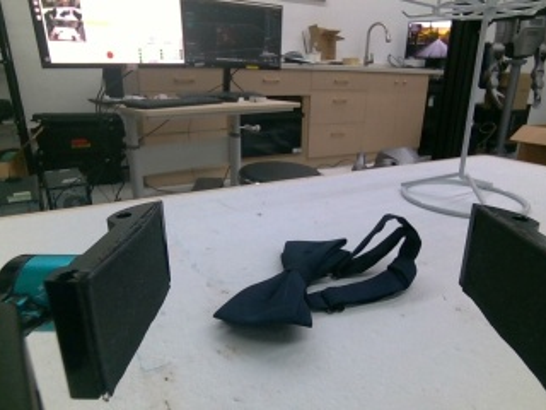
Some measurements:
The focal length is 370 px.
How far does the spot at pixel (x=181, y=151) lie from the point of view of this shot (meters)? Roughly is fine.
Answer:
1.94m
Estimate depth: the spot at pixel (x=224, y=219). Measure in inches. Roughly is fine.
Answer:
14in
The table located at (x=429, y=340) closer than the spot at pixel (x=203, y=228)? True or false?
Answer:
true
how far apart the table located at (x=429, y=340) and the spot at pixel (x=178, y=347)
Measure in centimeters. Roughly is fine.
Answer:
14cm
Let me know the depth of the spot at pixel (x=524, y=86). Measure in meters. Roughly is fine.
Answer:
3.49m
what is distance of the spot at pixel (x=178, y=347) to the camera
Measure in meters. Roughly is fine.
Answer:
0.19m
